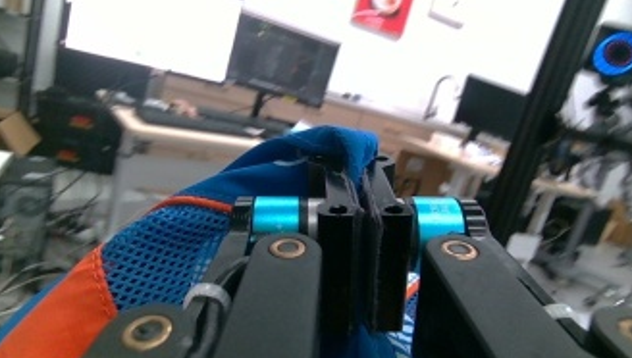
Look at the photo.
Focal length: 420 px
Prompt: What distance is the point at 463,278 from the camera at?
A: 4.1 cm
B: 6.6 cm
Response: B

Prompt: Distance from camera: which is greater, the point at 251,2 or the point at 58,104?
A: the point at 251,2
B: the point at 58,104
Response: A

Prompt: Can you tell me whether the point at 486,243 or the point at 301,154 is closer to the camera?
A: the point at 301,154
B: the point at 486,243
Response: B

